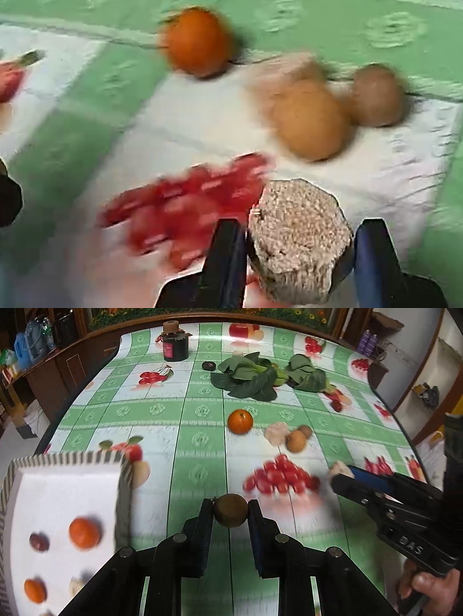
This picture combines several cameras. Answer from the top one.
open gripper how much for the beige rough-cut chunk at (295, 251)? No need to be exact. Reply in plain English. 1 in, roughly.
